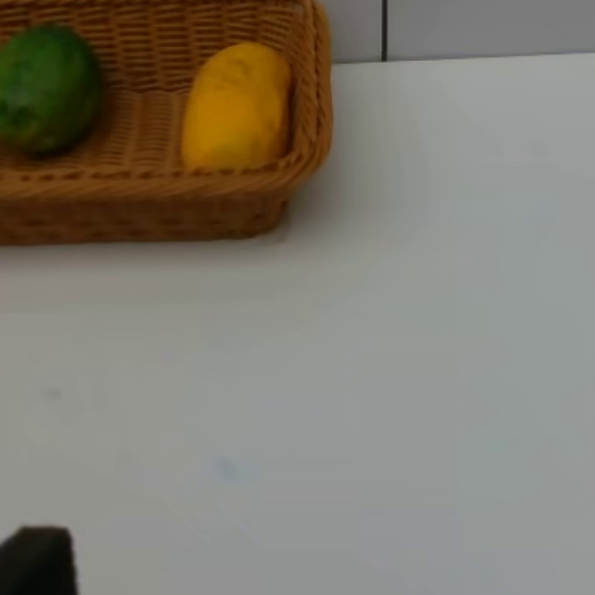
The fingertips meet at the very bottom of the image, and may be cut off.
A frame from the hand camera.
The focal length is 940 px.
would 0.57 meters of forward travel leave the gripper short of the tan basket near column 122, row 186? no
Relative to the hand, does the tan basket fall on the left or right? left
